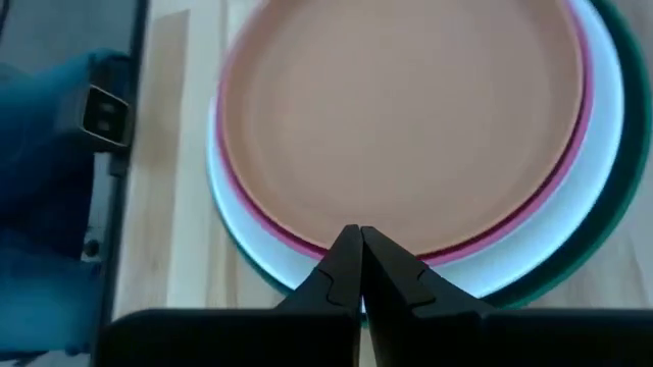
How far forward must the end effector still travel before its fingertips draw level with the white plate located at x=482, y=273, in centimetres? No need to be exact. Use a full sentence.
Measured along the approach axis, the fingertips are short of the white plate located at x=482, y=273 by 3 centimetres.

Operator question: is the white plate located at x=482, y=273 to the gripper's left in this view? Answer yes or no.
no

